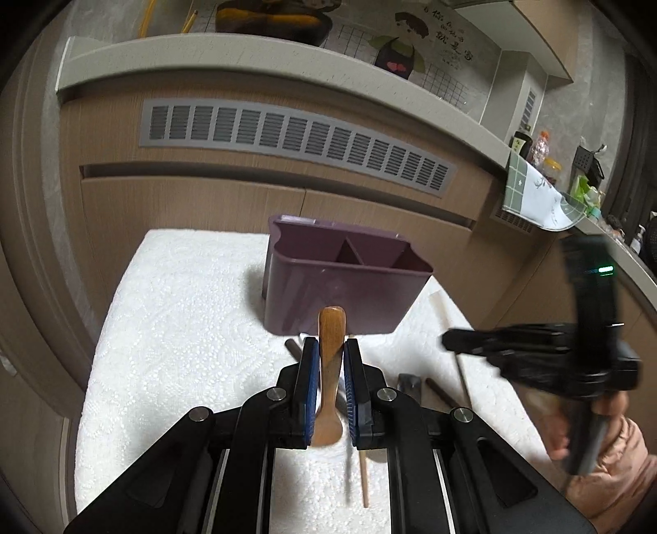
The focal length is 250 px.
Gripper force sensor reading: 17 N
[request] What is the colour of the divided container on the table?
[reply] The divided container is dark purple.
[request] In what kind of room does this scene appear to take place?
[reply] The scene appears to take place in a kitchen.
[request] Measure how far the white towel-covered table at (x=177, y=329) and the wooden spoon at (x=329, y=370) are from each other. Answer in mm.
[reply] 203 millimeters
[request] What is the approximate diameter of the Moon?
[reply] The Moon is approximately 3,474 kilometres in diameter.
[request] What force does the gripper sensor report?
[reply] 17 N.
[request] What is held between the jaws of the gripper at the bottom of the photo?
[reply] A wooden spoon.
